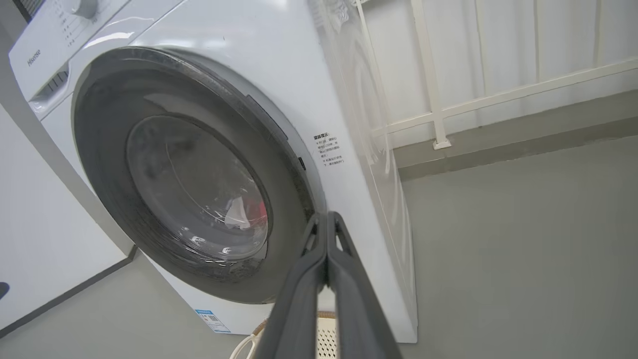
Which one is closer to the lens, the spot at pixel (x=155, y=43) or the spot at pixel (x=537, y=162), in this image?
=> The spot at pixel (x=155, y=43)
Which one is closer to the lens, the spot at pixel (x=503, y=284) or the spot at pixel (x=73, y=204), in this image?
=> The spot at pixel (x=503, y=284)
Which one is closer to the lens, the spot at pixel (x=313, y=55) or the spot at pixel (x=473, y=272), in this image?
=> The spot at pixel (x=313, y=55)
How far apart are the spot at pixel (x=73, y=204) and the spot at pixel (x=155, y=43) in real space, point to point? Report lengths in millimeters. A rough figure will do. Write numbers in words.
=> One thousand five hundred seventy-two millimetres
